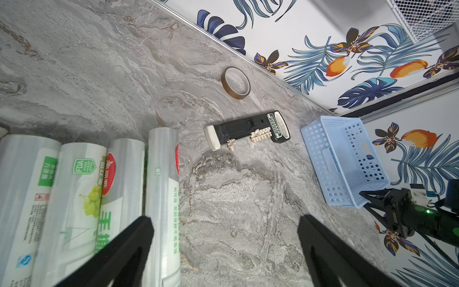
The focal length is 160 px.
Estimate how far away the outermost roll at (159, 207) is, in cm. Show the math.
Physical size ≈ 4.6 cm
Edges: (145, 207), (179, 207)
Apparent size = 179 - 145 = 34 px
Depth = focal length × physical size / apparent size = 160 × 4.6 / 34 = 21.6 cm
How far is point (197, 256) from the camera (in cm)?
26.5
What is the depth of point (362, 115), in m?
0.774
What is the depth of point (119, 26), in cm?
33.1
